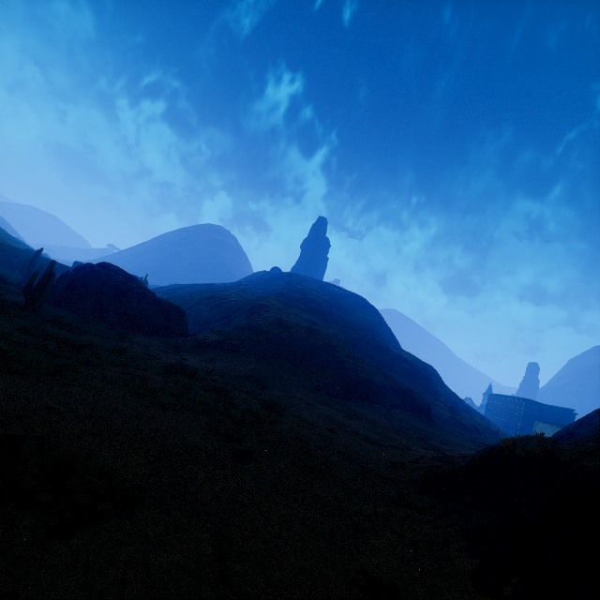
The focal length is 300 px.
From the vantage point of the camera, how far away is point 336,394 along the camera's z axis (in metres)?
26.9

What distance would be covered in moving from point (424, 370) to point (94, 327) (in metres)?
55.0

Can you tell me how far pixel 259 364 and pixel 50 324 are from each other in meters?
14.5

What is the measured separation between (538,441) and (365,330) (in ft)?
186

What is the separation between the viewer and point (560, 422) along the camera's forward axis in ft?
241

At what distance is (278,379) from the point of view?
885 inches

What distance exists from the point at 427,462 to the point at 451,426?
37392 mm

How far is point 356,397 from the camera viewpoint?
29.0 m

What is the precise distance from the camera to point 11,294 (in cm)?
2114

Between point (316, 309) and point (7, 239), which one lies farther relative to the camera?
point (7, 239)

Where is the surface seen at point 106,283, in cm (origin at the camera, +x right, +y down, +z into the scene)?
(-1630, -138, 2527)

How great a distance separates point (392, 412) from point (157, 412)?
26.8 meters

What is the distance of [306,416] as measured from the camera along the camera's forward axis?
14227 mm

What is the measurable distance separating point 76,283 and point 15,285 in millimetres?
10634

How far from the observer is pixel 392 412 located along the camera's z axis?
29.7 meters

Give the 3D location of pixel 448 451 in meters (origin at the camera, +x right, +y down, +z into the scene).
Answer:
(9.27, 9.45, 18.72)

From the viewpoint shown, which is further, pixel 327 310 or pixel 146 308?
pixel 327 310

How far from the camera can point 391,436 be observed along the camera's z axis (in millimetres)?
17281

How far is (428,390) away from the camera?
52.4 m

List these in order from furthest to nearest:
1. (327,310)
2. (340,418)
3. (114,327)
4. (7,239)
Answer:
(7,239) > (327,310) > (114,327) > (340,418)

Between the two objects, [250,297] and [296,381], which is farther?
[250,297]

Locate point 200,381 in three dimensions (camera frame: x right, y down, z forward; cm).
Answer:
(-465, 378, 1398)

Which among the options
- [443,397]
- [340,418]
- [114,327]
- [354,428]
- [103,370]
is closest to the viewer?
[103,370]
